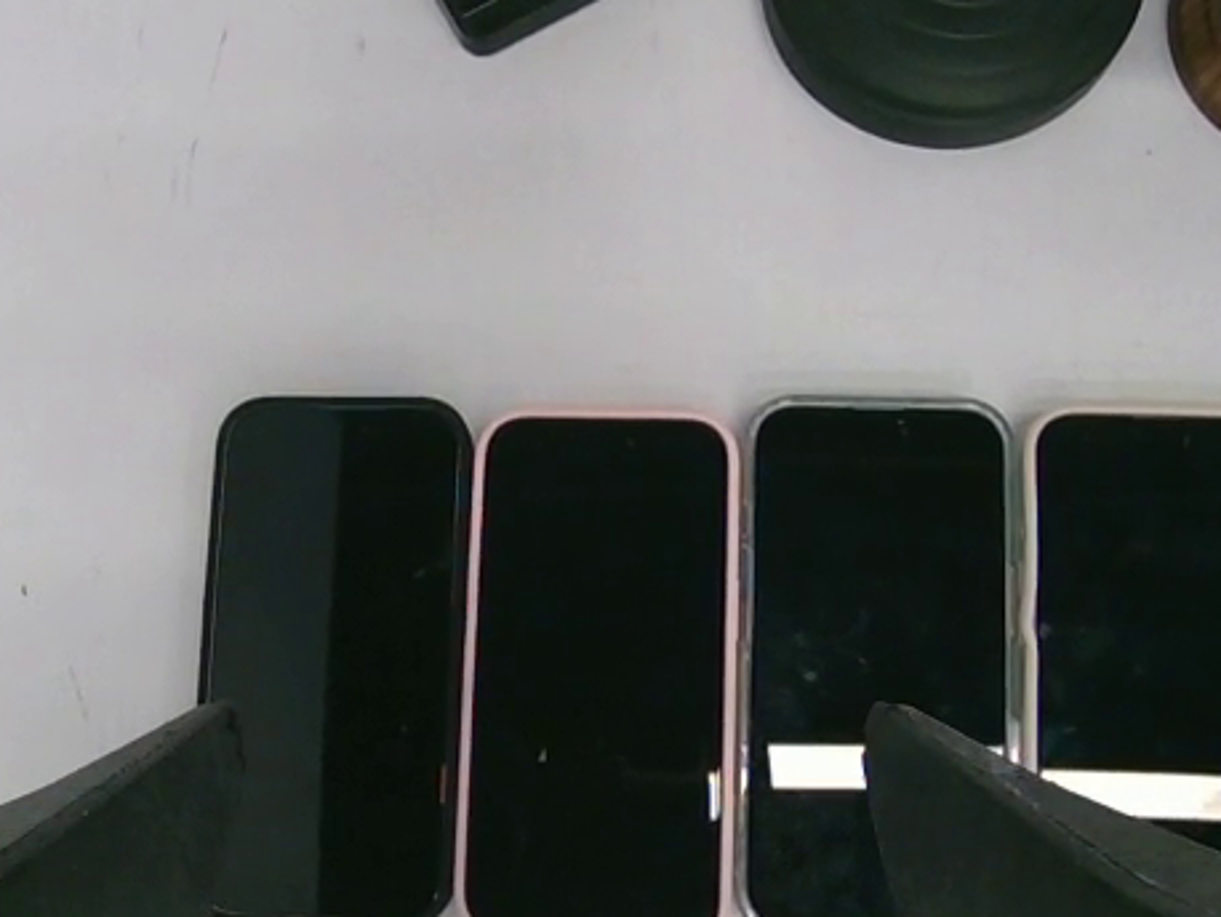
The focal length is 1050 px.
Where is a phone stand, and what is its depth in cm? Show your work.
Location: (926, 46)
Edge pixels: (779, 50), (1118, 50)
Size in the image = 1118 - 779 = 339 px
Real size ≈ 9.9 cm
Distance = focal length · real size / size in the image = 1050 · 9.9 / 339 = 30.7 cm
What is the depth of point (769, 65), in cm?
32.2
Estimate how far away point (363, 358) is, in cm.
31.9
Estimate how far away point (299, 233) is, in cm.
32.6
